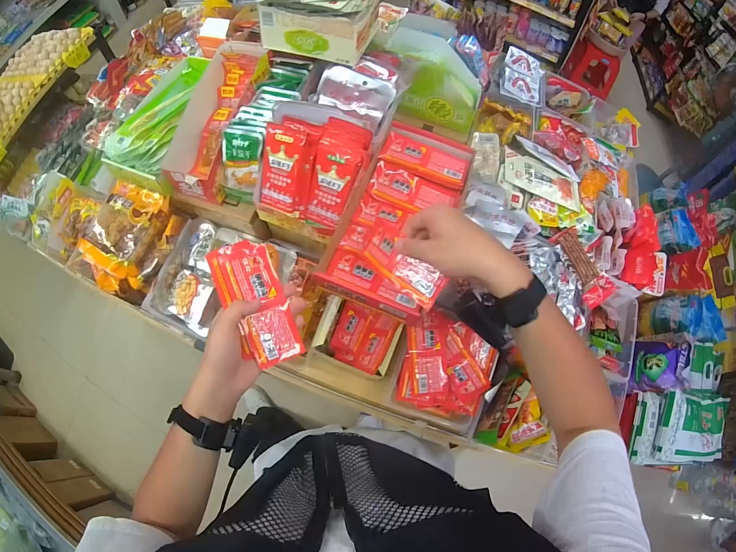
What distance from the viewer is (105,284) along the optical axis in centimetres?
54.8

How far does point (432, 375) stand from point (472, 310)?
225 mm

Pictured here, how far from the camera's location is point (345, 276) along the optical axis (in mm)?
518

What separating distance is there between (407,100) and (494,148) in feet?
0.729

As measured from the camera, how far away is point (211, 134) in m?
0.578

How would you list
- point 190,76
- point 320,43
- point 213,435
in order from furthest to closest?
1. point 190,76
2. point 320,43
3. point 213,435

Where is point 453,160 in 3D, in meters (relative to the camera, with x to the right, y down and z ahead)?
(0.143, -0.190, 0.572)

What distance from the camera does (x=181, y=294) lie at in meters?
0.547

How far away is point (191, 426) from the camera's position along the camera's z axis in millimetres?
349

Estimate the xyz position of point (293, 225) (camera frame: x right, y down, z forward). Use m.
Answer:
(-0.112, -0.077, 0.545)

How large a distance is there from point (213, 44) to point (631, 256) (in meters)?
0.971

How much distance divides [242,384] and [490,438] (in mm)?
423

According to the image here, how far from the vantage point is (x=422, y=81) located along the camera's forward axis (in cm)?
57.0

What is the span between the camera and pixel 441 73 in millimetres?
546

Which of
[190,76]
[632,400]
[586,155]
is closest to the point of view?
[190,76]

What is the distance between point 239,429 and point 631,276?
76.9 cm

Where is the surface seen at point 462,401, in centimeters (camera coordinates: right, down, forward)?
(15.8, 20.4, 56.4)

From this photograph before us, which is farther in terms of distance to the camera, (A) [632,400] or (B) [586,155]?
(A) [632,400]

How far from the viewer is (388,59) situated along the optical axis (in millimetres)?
545

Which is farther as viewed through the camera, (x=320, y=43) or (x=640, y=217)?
(x=640, y=217)

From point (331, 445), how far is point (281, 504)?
136 mm

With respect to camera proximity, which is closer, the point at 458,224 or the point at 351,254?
the point at 458,224

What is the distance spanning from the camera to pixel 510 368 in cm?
57.2
